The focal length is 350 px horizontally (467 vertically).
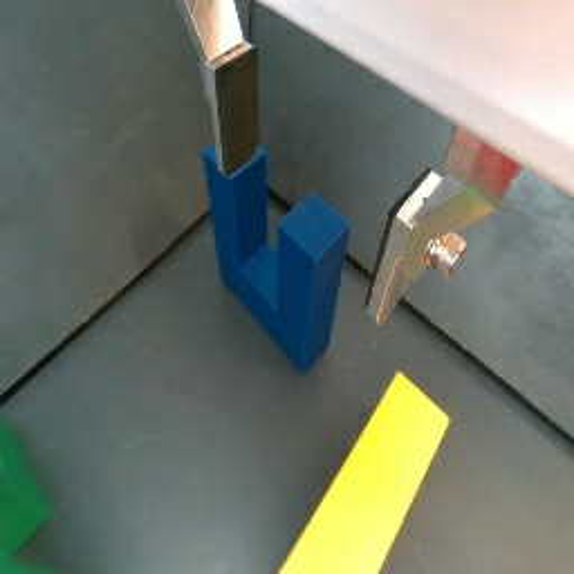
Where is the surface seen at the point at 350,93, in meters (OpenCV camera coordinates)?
(0.063, -0.131, 0.310)

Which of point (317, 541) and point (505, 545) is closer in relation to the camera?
point (317, 541)

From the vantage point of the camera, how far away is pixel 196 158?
330mm

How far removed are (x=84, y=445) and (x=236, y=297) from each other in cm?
13.7

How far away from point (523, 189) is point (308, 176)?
0.173m

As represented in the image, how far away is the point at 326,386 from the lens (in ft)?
0.864

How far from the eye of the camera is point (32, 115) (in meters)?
0.254

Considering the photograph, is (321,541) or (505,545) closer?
(321,541)

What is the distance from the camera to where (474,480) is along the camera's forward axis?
0.768 feet

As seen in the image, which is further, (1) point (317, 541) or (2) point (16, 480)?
(2) point (16, 480)

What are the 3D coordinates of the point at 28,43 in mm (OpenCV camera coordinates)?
(-181, -133, 250)

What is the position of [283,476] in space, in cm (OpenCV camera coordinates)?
(0.2, 9.3, 23.3)

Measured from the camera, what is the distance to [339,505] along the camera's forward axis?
191 mm

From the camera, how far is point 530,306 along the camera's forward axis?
25.2cm

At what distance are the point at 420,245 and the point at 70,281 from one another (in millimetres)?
261

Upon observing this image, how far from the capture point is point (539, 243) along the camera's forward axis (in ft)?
0.819

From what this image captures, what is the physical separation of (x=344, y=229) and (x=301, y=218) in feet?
0.081

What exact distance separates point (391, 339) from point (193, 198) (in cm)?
20.0

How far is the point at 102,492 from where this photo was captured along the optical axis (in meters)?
0.225

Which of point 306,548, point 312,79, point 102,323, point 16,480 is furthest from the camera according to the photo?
point 312,79

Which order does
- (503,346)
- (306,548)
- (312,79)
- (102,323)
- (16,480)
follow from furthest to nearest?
(312,79), (102,323), (503,346), (16,480), (306,548)

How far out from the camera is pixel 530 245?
252 millimetres

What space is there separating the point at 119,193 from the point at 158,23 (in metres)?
0.118
